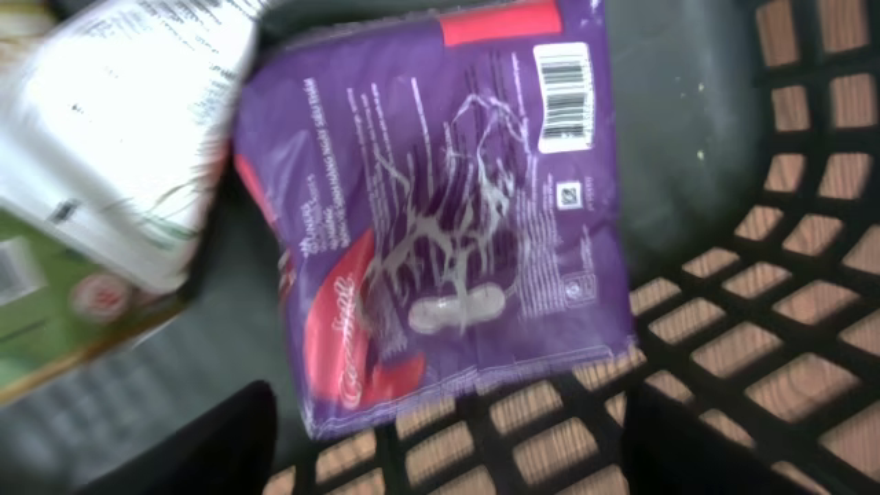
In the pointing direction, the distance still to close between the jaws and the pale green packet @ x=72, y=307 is 3.6 cm.
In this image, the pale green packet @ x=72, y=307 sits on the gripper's left.
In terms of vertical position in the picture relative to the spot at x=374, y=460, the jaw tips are further up.
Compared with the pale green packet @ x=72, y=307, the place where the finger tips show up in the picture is lower.
